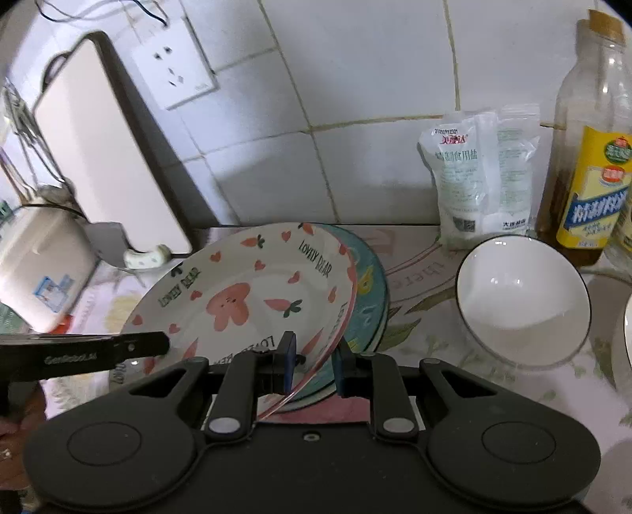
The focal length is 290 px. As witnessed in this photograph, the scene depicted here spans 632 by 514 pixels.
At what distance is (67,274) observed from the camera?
0.433 metres

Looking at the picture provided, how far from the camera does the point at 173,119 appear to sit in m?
0.293

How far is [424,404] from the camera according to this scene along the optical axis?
77 mm

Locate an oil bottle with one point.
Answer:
[593,158]

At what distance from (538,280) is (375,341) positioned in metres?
0.151

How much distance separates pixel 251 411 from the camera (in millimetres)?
63

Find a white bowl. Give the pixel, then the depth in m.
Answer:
[521, 301], 0.205 m

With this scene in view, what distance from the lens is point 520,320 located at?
8.16 inches

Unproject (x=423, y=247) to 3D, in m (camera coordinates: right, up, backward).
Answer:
(0.121, 0.030, -0.301)

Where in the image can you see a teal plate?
[370, 301]

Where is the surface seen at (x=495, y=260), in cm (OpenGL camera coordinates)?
(15.1, 1.2, -20.7)

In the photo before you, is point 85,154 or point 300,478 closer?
point 300,478

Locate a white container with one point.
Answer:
(40, 261)

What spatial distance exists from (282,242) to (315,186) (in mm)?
141

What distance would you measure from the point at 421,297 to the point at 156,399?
246 millimetres

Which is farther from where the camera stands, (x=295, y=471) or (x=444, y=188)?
(x=444, y=188)

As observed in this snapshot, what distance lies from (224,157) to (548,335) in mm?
390

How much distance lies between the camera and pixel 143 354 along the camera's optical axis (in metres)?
0.177

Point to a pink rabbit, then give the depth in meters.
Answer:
(245, 301), 0.209 meters

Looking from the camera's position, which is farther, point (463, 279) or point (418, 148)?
point (418, 148)

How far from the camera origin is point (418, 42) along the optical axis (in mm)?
172

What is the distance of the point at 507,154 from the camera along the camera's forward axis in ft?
0.652

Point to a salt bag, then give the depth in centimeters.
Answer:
[474,178], 21.8 centimeters
